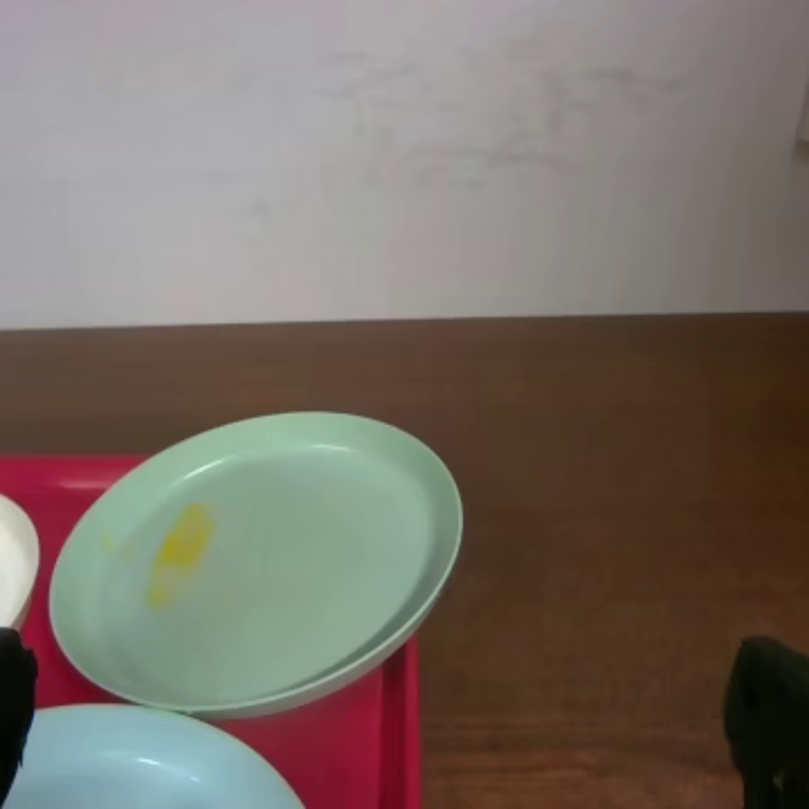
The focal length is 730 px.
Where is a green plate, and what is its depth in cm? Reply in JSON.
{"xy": [255, 562], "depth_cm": 34.8}
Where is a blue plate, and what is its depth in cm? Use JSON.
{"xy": [115, 756], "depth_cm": 25.8}
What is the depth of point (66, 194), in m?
0.58
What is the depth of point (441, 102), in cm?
55.0
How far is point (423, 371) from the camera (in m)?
0.54
